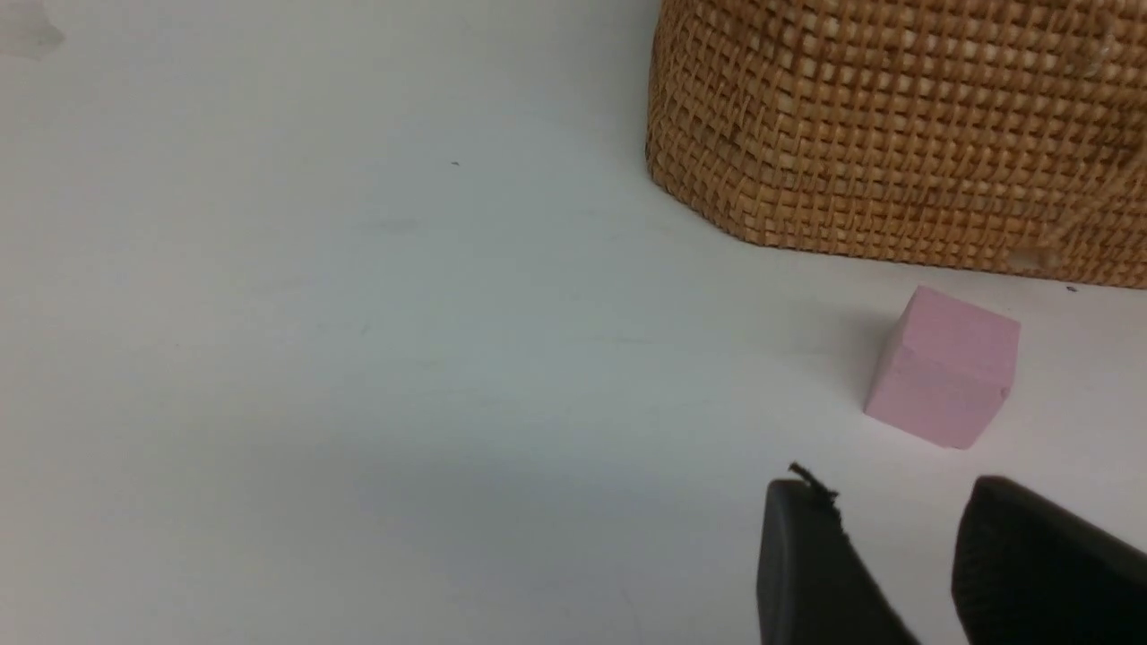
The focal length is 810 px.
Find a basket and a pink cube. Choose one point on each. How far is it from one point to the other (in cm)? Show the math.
Basket: at (909, 131), depth ≈ 28.5 cm
Pink cube: at (945, 373), depth ≈ 24.9 cm
Gap across the image ≈ 8.3 cm
Depth gap = 28.5 - 24.9 = 3.6 cm
Straight-line distance = sqrt(gap across the image^2 + depth gap^2) = sqrt(8.3^2 + 3.6^2) = 9.0 cm
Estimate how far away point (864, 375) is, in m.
0.286
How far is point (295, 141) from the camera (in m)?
0.335
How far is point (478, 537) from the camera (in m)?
0.221
